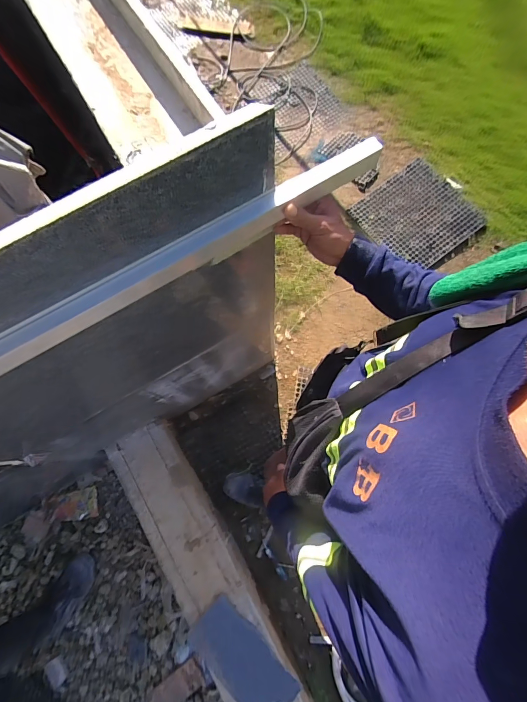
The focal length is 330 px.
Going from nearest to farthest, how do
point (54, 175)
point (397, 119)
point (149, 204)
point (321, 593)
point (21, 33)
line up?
point (321, 593), point (149, 204), point (21, 33), point (54, 175), point (397, 119)

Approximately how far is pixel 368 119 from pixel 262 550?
220.1cm

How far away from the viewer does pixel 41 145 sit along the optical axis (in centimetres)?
151.7

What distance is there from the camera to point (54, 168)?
1588 mm

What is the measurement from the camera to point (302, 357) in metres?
1.50

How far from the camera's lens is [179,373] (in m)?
0.96

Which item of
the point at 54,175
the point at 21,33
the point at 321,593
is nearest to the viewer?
the point at 321,593

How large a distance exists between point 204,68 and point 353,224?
127.0 centimetres

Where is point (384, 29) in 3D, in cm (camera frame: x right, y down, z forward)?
(70.4, -188.2, 193.7)

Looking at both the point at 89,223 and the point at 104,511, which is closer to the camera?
the point at 89,223

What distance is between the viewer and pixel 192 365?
96.6 cm

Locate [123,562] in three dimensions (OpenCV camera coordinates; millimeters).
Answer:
(-552, 835, 1308)

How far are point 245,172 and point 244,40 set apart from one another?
2229 mm

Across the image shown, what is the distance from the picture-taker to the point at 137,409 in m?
1.02

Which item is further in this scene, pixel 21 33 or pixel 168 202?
pixel 21 33

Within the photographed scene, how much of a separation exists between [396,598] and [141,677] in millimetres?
1578

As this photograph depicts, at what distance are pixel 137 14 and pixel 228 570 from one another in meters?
1.41

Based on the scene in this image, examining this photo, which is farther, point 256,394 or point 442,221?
point 442,221

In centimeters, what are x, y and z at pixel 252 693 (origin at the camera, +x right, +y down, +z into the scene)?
(-3.3, 104.7, 101.2)

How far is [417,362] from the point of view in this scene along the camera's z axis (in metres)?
0.32

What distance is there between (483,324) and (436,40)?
2552 mm

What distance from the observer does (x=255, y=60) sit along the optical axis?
193.7 centimetres

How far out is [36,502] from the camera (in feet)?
4.44
